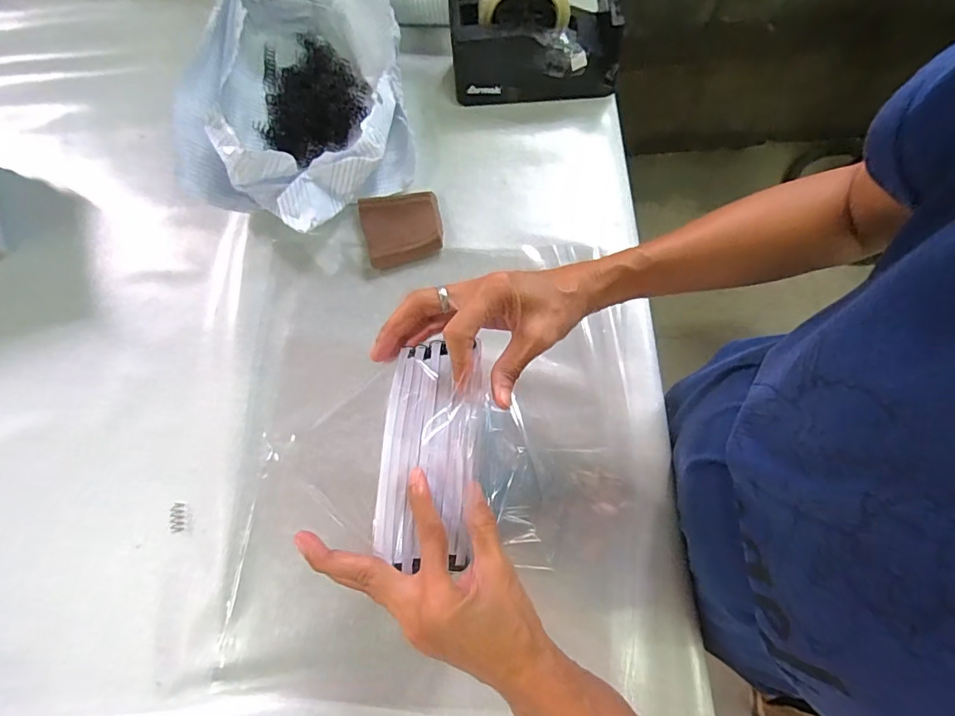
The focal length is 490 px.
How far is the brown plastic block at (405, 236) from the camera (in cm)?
57.7
